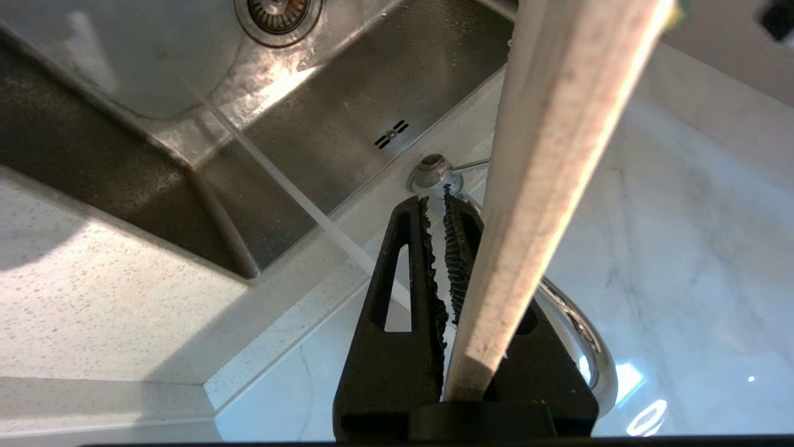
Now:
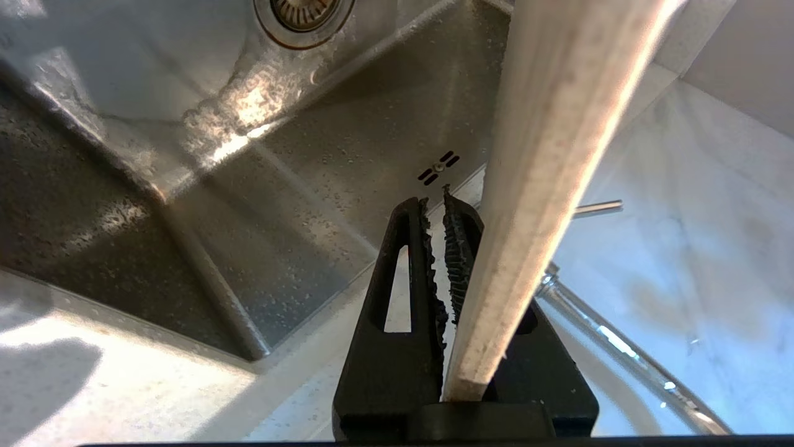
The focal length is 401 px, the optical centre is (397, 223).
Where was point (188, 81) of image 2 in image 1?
[198, 81]
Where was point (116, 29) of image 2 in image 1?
[144, 52]
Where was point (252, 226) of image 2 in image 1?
[252, 185]
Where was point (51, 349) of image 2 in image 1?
[102, 242]
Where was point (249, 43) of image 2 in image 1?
[239, 48]
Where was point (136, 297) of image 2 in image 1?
[155, 224]
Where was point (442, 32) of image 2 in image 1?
[405, 18]
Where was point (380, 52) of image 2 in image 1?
[353, 40]
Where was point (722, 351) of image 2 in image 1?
[642, 284]
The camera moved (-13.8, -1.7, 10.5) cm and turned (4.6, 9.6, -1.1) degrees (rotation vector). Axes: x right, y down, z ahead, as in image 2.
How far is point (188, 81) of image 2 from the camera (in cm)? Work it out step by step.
Same point in image 1: (198, 81)
Lens distortion: small
With the camera's turn undone = (198, 81) rotated by (-4.6, -9.6, 1.1) degrees = (116, 99)
Shift in x = 116 - 188 = -72 px
Pixels from centre = 116 - 397 = -281 px
Depth = (focal length * move right - pixels from centre * move ahead) / shift = (401 * (-13.8) - (-281) * 10.5) / (-72) = (-5533.8 - (-2950.5)) / (-72) = -2583.3 / (-72) = 35.9 cm
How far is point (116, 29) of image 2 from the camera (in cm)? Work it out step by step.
Same point in image 1: (144, 52)
Lens distortion: small
With the camera's turn undone = (144, 52) rotated by (-4.6, -9.6, 1.1) degrees = (53, 64)
Shift in x = 53 - 116 = -63 px
Pixels from centre = 53 - 397 = -344 px
Depth = (focal length * move right - pixels from centre * move ahead) / shift = (401 * (-13.8) - (-344) * 10.5) / (-63) = (-5533.8 - (-3612)) / (-63) = -1921.8 / (-63) = 30.5 cm
